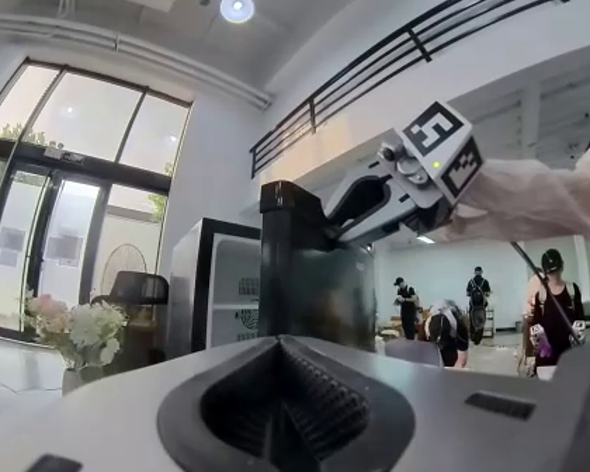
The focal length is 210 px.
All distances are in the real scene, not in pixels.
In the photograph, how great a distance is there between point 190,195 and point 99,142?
72.17 inches

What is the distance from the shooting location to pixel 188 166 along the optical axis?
3.188 meters

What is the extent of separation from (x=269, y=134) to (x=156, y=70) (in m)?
2.555

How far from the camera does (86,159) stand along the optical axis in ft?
7.460

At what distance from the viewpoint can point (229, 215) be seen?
11.580 feet

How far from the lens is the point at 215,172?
11.376ft

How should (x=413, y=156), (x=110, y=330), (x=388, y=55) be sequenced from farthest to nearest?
(x=388, y=55)
(x=110, y=330)
(x=413, y=156)

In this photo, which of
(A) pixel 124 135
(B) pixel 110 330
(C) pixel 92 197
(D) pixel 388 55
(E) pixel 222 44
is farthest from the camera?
(E) pixel 222 44

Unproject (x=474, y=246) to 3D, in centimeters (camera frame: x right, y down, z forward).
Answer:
(397.7, 24.0, 397.7)

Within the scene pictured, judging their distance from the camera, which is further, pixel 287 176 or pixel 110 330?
pixel 287 176

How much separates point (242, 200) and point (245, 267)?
131.06 inches

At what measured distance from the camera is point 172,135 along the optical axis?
327.0 cm

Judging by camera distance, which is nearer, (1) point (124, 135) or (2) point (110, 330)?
(2) point (110, 330)

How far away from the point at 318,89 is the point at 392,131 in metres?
1.605

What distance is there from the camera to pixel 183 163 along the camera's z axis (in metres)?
3.140

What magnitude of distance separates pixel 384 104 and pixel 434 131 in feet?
6.662

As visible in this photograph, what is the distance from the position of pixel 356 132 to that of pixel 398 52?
1.121m

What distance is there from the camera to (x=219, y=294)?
0.498m

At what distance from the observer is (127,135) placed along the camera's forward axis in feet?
8.996

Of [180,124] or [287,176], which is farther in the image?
[180,124]

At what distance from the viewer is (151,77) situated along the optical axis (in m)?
2.859

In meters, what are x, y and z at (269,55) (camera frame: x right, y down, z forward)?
(-0.494, -3.869, 3.682)

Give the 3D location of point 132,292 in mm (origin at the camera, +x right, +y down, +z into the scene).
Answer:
(-895, 322, 968)
